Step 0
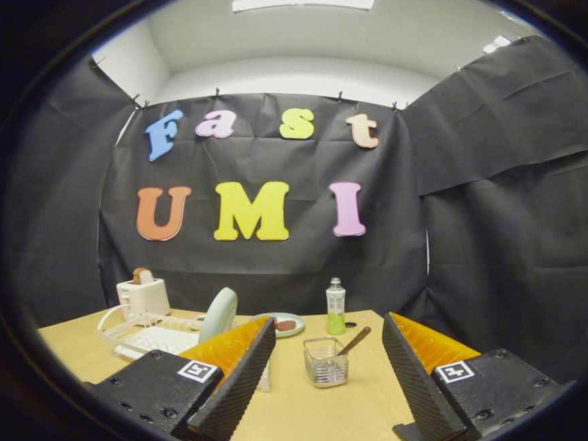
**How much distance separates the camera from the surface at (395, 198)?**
Approx. 107.1 centimeters.

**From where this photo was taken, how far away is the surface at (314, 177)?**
Approx. 108.6 centimeters.

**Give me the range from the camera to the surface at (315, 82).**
Approx. 126.1 centimeters.

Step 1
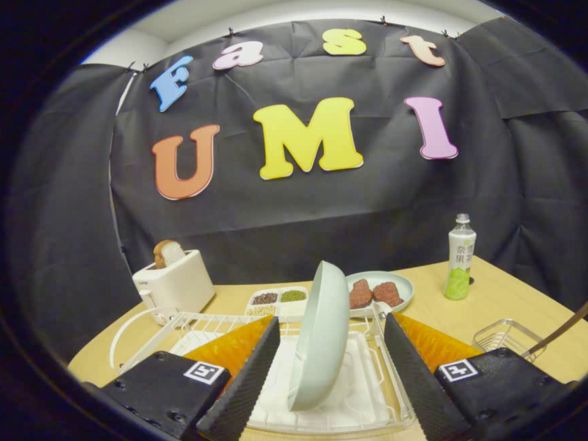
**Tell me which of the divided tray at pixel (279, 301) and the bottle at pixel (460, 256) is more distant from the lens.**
The divided tray.

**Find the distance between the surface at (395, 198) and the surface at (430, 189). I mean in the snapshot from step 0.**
Approx. 20.4 centimeters.

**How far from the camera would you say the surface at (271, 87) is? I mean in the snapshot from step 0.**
Approx. 121.8 centimeters.

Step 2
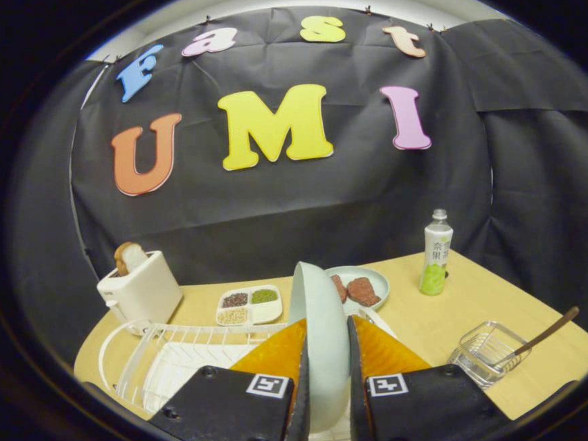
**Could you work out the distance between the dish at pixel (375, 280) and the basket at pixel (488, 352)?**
Approx. 36.3 centimeters.

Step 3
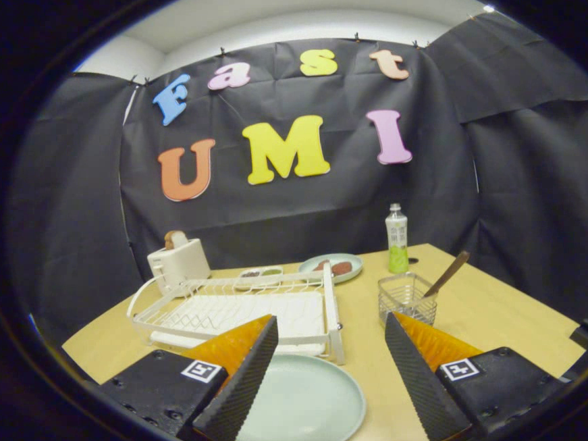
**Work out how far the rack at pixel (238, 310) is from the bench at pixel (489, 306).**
Approx. 56.2 centimeters.

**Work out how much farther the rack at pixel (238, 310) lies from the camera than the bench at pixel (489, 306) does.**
Approx. 20.7 centimeters.

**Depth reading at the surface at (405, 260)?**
Approx. 55.2 centimeters.

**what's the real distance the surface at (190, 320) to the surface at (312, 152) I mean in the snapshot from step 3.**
Approx. 82.8 centimeters.

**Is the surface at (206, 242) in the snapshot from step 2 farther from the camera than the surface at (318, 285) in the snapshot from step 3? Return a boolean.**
True

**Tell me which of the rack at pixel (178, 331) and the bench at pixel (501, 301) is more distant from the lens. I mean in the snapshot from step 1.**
The rack.

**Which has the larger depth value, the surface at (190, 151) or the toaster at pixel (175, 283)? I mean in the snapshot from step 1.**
The surface at (190, 151).

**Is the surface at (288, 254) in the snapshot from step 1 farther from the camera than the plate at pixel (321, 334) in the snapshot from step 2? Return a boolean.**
True

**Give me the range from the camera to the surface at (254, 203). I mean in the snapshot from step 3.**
Approx. 92.6 centimeters.

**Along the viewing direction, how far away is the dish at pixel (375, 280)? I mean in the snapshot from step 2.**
Approx. 51.2 centimeters.

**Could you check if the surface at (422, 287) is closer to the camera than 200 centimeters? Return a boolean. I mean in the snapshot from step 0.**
True

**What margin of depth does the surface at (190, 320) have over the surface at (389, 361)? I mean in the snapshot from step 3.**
Approx. 19.3 centimeters.

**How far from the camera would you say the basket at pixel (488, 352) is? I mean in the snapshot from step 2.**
Approx. 16.5 centimeters.

